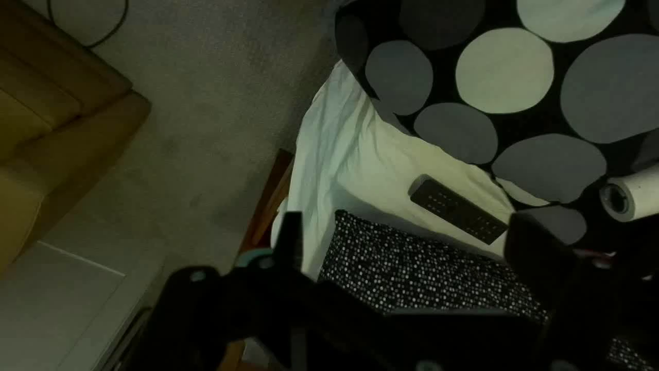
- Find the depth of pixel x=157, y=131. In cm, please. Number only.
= 127.0
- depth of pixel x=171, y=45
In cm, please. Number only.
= 110.4
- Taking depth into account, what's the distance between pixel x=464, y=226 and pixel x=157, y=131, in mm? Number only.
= 1063
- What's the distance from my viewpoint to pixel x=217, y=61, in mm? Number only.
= 1124
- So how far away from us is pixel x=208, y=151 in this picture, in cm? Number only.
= 130.5
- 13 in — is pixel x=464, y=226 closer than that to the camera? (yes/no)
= No
